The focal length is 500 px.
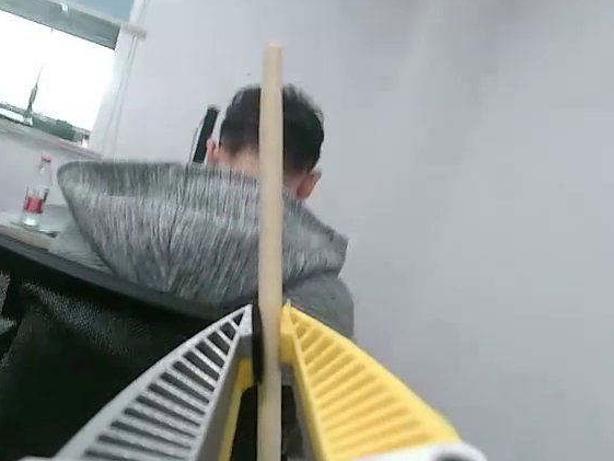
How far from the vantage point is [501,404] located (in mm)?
1035

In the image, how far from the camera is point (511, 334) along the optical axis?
107.0cm

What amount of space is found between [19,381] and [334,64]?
5.902 feet

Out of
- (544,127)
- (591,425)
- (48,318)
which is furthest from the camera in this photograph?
(544,127)

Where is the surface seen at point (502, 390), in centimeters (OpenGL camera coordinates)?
(40.3, -32.9, -104.3)

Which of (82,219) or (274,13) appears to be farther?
(274,13)

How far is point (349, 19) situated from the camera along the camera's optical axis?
6.823ft

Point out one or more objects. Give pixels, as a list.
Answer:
- bottle [34,197]

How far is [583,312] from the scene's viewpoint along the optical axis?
0.939 m

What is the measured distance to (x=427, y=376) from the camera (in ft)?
4.211

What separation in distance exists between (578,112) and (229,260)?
2.954 ft

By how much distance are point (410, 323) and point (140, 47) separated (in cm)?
169.7

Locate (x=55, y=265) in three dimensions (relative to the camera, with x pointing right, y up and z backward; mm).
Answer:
(-261, -36, -510)

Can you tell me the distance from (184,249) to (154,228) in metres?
0.044

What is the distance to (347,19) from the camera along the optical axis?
6.827ft

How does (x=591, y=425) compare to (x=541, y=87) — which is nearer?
(x=591, y=425)

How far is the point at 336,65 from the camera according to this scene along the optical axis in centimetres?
207.6

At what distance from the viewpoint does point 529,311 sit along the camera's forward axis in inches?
41.38
